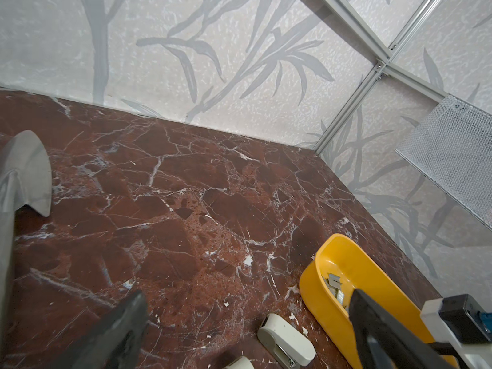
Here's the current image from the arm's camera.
[request] The gripper needs to line up with the yellow tray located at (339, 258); what side-to-side move does that take? Report lengths in cm.
[reply] 19.5 centimeters to the right
[request] Relative to where the hand is now, is the grey metal trowel left or right?
[reply] left
[request] fingertips to the yellow tray, forward component along the gripper's axis only? Report lengths in cm.
[reply] 25.6 centimeters
[request] how far in front of the tool tip is the grey metal trowel, along the approach
Report lengths in cm.
[reply] 15.3 centimeters
